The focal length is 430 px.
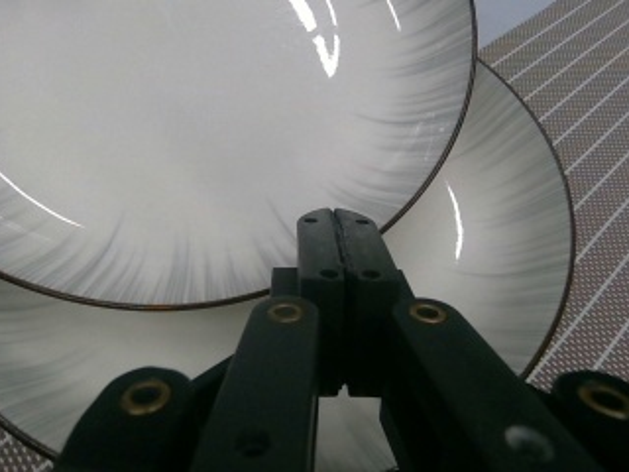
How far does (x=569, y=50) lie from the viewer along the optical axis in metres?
0.229

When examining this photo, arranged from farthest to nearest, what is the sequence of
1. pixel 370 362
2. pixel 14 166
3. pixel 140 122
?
pixel 140 122 > pixel 14 166 > pixel 370 362

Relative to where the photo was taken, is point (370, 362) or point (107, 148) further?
point (107, 148)

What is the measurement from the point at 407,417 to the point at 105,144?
5.04 inches

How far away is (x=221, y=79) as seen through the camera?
0.529ft

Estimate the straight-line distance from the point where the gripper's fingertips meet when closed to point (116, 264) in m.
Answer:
0.060

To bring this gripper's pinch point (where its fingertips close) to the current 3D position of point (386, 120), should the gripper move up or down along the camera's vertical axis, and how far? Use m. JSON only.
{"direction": "up", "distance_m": 0.047}

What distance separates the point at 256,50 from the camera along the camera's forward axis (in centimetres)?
16.4

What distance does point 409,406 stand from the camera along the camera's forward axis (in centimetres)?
6.6

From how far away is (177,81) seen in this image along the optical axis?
159 mm

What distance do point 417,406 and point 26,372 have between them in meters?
0.086

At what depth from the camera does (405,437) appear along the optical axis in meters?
0.068

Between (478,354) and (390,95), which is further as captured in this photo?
(390,95)

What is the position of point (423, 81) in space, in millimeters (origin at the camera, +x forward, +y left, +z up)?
(148, -37, 53)

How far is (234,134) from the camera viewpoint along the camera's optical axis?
0.507 ft

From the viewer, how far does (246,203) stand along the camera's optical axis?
0.464 ft

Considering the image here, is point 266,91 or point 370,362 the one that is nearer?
point 370,362

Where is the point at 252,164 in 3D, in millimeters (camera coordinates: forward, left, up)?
(150, 22, 25)

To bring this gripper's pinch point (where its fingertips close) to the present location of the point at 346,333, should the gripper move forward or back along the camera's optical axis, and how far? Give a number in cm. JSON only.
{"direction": "back", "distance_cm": 3.3}

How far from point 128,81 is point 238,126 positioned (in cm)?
4.4

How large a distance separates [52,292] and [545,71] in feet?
0.768

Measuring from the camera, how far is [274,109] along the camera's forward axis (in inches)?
6.31

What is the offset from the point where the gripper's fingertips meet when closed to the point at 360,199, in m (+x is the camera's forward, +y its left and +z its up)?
(0.030, -0.011, 0.019)

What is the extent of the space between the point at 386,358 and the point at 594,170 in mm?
162

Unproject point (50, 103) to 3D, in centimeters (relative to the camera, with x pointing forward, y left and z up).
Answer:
(13.8, 8.8, 4.4)

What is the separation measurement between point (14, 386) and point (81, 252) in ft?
0.125

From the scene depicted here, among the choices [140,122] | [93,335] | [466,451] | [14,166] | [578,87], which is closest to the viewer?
[466,451]
